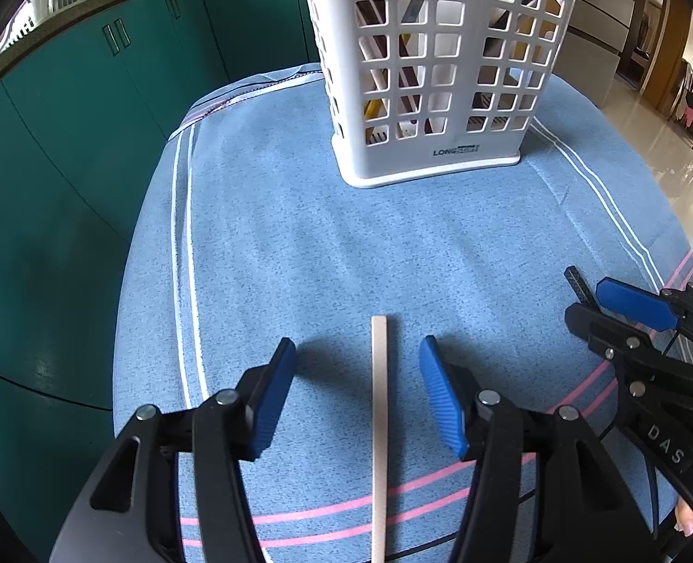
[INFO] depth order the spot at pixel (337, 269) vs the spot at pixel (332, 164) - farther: the spot at pixel (332, 164)
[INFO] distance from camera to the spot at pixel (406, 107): 128 millimeters
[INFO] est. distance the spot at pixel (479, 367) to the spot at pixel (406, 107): 138 millimeters
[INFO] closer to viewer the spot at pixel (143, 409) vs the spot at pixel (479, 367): the spot at pixel (143, 409)
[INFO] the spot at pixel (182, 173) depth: 200 millimeters
